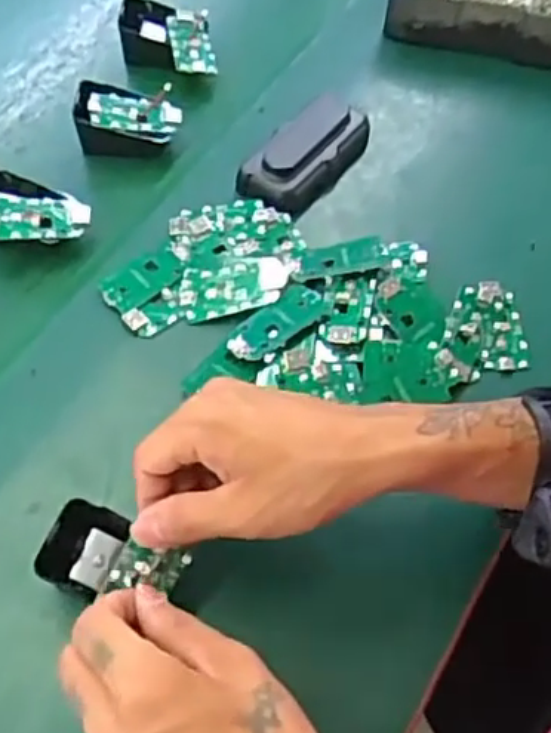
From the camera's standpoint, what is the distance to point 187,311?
0.526 metres

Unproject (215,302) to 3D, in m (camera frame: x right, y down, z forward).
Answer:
(-0.038, -0.040, 0.526)

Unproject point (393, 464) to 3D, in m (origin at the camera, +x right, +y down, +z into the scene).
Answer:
(0.052, 0.044, 0.377)

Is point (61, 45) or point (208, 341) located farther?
point (61, 45)

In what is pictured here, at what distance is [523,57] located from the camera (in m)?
0.674

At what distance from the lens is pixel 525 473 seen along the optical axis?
402mm

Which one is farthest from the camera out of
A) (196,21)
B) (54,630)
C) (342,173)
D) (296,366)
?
(196,21)

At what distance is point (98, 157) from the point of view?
0.611 meters

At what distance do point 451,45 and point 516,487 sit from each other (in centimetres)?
42.2

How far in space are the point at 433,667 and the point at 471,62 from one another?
47.6cm

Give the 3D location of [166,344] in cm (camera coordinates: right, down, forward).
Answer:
(-6.8, -1.4, 51.8)

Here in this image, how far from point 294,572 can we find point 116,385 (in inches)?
6.07

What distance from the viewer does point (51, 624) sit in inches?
17.15

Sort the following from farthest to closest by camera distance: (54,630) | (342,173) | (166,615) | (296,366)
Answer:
(342,173) > (296,366) > (54,630) > (166,615)

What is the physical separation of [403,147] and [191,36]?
19.2cm

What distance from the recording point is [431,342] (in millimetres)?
513

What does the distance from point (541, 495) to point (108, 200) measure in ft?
1.191

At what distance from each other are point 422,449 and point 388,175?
0.296 metres

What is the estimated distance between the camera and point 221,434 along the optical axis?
37.4 cm

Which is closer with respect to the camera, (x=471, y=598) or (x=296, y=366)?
(x=471, y=598)

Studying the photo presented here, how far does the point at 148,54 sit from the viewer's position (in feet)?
2.142

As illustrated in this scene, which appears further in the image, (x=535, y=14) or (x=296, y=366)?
(x=535, y=14)

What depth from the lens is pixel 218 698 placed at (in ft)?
1.053
